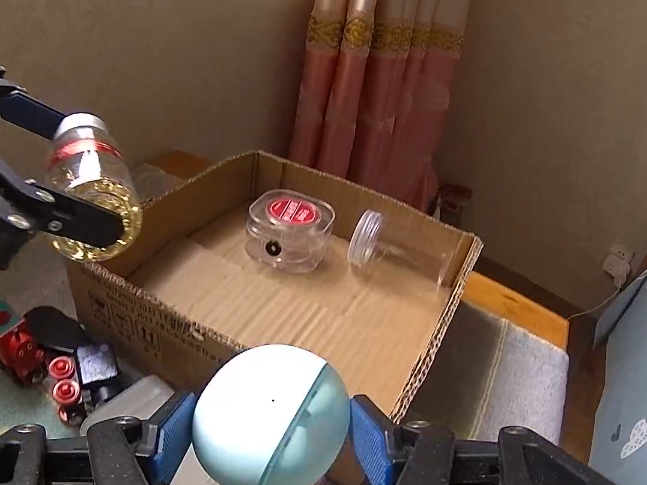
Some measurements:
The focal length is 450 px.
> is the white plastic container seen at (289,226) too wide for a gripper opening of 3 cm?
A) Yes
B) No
A
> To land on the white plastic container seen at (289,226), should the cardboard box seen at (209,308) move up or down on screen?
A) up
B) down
A
